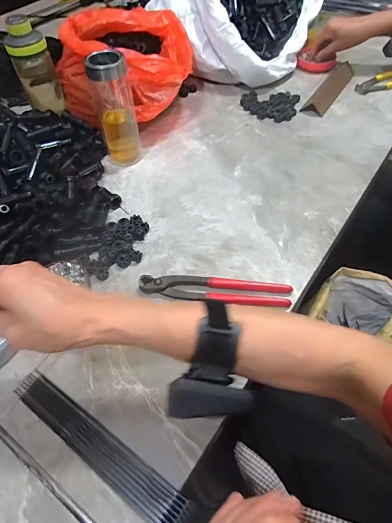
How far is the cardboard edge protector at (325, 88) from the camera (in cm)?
76.0
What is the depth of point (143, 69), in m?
0.628
